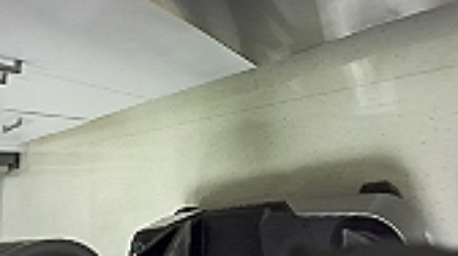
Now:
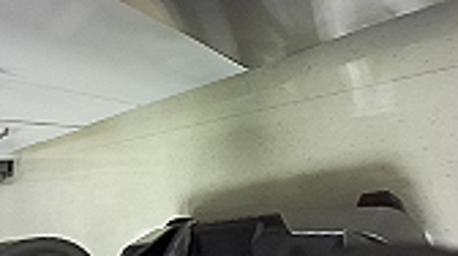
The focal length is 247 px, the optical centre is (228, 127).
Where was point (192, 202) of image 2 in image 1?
[198, 193]
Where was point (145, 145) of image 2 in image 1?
[154, 138]
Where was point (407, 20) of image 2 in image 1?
[411, 21]
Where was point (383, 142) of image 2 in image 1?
[383, 137]
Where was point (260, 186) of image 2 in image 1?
[265, 178]
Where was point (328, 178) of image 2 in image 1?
[331, 170]
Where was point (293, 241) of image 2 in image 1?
[298, 223]
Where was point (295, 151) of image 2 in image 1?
[300, 144]
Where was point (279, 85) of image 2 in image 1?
[285, 82]
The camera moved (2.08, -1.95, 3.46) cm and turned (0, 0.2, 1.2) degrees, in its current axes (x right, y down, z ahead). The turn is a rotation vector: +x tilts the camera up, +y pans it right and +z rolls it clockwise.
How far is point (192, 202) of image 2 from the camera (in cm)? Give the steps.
In image 1: (198, 193)
Lens distortion: small
With the camera's turn undone = (198, 193) rotated by (0, -0.2, -1.2) degrees = (199, 194)
Parallax in y = 194 - 202 = -8 px, too small to triangulate
Depth by eye ~ 87.7 cm
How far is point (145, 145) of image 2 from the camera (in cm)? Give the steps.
In image 1: (154, 138)
Lens distortion: small
With the camera's turn undone = (154, 138) rotated by (0, -0.2, -1.2) degrees = (153, 140)
Parallax in x = 153 - 145 = 8 px, too small to triangulate
Depth by eye ~ 105.6 cm
